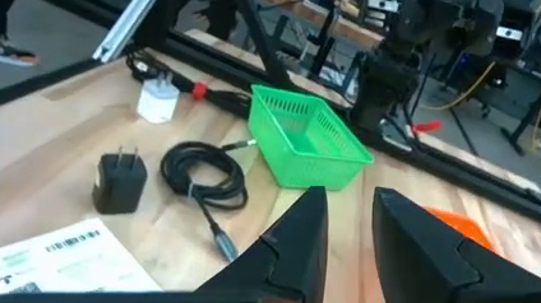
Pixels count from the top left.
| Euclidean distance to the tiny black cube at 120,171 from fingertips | 26.8 cm |
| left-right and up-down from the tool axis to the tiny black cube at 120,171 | left 16.4 cm, down 8.2 cm |
